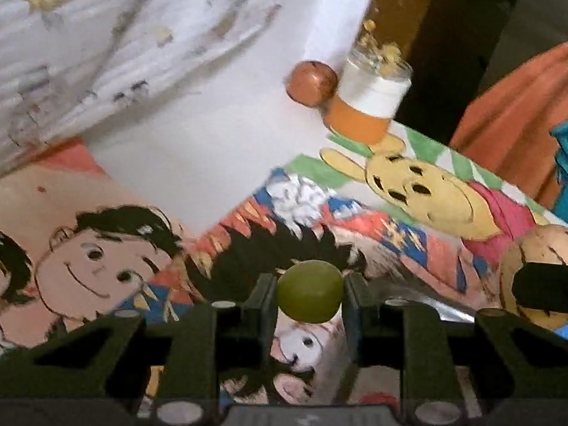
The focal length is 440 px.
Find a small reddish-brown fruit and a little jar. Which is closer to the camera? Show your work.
Small reddish-brown fruit: at (311, 83), depth ≈ 54.9 cm
Little jar: at (372, 100), depth ≈ 49.3 cm
Comparison: 49.3 < 54.9
Closer to the camera: little jar
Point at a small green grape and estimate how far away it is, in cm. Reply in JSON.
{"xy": [309, 291], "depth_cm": 14.4}
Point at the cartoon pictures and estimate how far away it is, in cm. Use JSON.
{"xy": [8, 272], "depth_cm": 22.1}
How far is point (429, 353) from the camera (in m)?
0.08
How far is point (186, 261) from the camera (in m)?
0.29
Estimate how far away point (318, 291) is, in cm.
14.4
